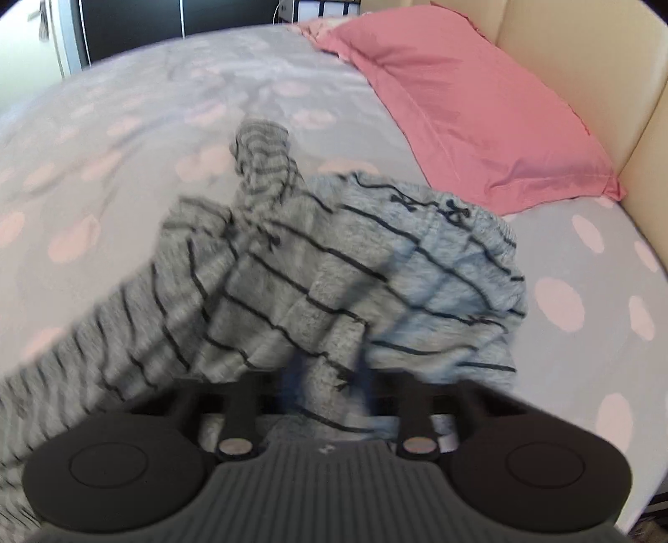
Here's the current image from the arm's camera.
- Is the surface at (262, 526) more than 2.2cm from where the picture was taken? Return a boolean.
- True
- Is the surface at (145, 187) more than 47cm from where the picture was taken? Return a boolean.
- False
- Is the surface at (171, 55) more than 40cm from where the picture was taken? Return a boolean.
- True
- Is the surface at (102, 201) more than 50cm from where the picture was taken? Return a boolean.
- False
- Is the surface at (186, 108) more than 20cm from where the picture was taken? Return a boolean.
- True
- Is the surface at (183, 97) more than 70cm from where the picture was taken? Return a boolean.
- False
